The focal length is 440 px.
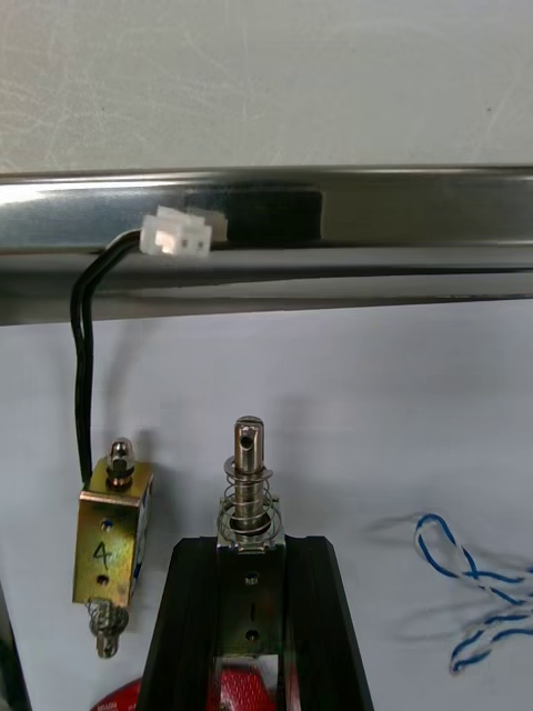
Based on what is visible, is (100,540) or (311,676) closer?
(311,676)

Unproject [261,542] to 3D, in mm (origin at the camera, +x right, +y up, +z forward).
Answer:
(1, -40, 88)

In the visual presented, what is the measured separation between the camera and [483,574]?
11.7 centimetres

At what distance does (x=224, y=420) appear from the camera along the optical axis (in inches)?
4.15

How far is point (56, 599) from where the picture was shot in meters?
0.117

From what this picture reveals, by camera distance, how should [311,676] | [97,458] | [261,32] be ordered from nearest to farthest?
[311,676] → [261,32] → [97,458]

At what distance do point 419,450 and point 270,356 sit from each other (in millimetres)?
45

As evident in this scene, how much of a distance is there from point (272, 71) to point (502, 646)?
0.528 feet

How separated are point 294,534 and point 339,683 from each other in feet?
0.165

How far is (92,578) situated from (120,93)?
105mm

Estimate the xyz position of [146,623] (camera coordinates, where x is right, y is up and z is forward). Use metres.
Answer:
(-0.030, -0.077, 0.119)

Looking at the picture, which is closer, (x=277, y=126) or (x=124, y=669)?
(x=277, y=126)

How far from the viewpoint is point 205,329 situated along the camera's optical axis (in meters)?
0.100

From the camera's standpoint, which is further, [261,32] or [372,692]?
[372,692]

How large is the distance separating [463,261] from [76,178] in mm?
66

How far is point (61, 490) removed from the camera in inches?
4.29

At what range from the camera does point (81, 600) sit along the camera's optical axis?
0.099 metres

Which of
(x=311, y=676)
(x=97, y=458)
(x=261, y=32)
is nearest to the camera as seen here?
(x=311, y=676)

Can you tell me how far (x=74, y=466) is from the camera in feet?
0.353

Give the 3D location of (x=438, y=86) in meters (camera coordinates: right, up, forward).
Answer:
(0.038, 0.054, 0.090)

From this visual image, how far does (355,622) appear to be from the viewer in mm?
120

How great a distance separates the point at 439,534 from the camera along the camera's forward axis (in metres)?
0.114
